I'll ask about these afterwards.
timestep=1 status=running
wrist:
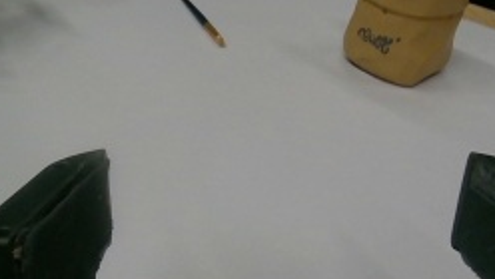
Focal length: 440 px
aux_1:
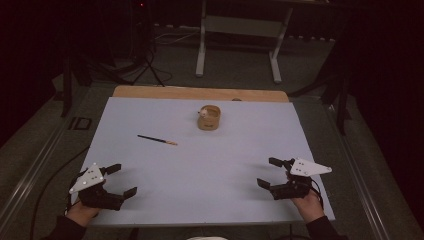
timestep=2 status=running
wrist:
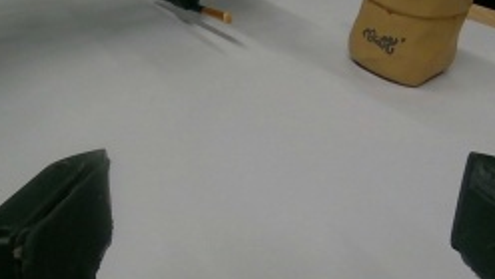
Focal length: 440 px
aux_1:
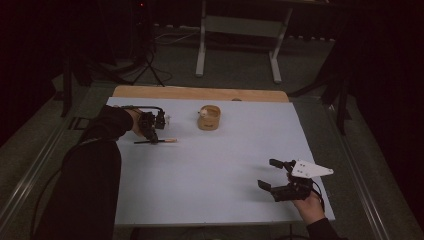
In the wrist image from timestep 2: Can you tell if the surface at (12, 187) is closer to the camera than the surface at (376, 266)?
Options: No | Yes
No
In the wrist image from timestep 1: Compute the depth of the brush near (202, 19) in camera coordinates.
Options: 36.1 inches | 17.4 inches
17.4 inches
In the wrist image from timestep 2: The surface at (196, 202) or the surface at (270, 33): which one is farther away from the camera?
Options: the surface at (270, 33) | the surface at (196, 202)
the surface at (270, 33)
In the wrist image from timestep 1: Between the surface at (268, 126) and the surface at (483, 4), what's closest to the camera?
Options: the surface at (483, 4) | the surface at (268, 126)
the surface at (268, 126)
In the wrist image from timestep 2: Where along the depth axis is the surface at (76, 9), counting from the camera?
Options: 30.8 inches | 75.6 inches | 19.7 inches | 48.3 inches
19.7 inches
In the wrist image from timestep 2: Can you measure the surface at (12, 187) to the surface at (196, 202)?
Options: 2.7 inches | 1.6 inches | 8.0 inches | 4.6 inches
4.6 inches
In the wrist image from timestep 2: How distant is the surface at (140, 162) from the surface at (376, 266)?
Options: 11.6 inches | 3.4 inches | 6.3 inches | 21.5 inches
6.3 inches
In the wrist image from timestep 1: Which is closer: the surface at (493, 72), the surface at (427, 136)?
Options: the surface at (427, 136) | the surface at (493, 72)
the surface at (427, 136)
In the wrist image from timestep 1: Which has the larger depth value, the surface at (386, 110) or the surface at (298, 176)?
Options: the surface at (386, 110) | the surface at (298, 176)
the surface at (386, 110)
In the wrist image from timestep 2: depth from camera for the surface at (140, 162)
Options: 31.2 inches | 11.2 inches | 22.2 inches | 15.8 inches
11.2 inches
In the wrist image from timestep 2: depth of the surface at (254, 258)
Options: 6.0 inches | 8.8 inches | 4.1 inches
8.8 inches
